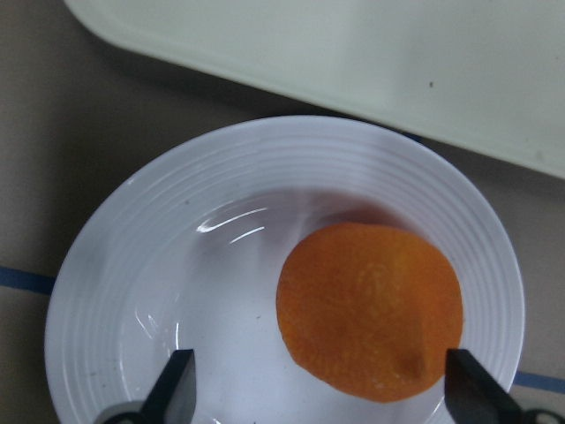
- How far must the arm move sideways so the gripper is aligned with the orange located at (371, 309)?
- Just about 2.0 cm right.
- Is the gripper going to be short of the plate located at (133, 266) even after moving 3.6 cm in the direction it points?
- no
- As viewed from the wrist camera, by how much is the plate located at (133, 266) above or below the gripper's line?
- Go 3.4 cm up.
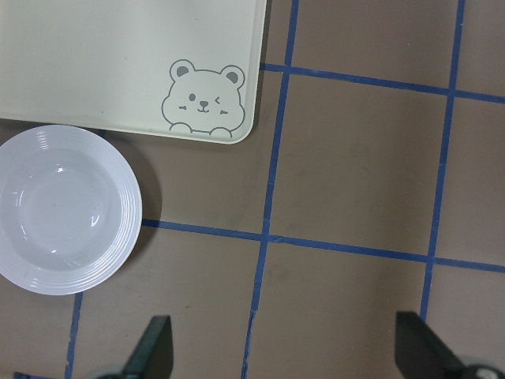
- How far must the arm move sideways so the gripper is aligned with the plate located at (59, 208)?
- Just about 28.2 cm left.
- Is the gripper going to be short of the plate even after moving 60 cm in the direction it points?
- no
